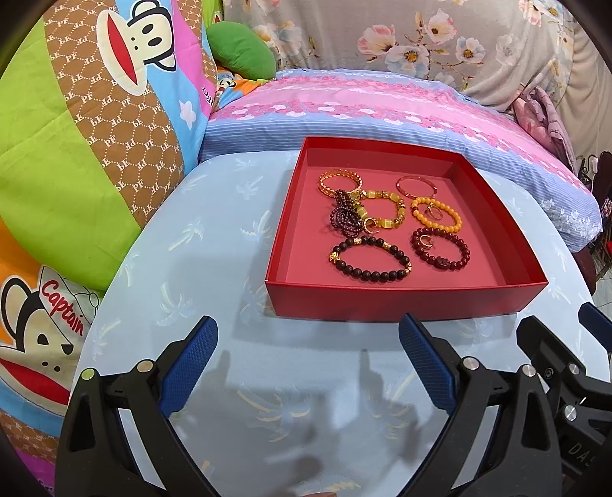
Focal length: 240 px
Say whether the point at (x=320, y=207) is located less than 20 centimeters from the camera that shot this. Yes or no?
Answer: No.
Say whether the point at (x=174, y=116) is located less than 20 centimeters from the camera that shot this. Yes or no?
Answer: No.
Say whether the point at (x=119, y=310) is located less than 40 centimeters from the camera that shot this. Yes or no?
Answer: Yes.
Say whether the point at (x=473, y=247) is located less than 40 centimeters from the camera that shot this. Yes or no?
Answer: Yes.
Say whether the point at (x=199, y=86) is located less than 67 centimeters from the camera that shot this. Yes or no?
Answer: Yes.
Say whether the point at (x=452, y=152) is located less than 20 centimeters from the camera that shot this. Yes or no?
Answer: No.
